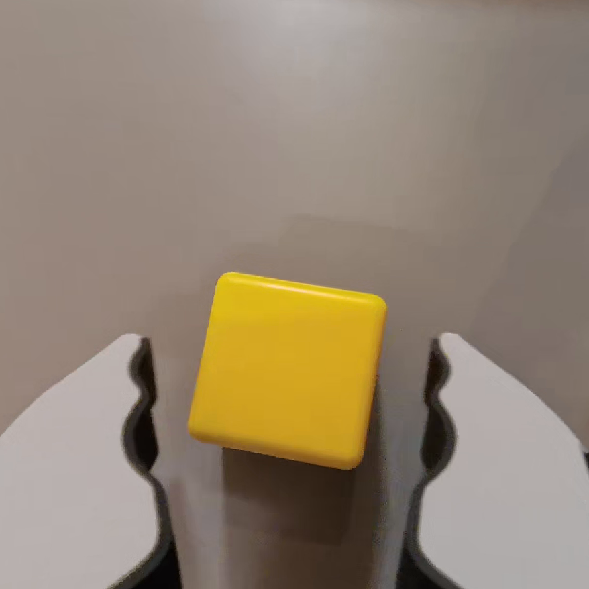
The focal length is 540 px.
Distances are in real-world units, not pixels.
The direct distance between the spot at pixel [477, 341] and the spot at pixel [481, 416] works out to 7.4 centimetres.
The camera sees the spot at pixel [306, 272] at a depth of 17.5 centimetres.
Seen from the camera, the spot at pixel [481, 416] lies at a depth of 9.5 centimetres.
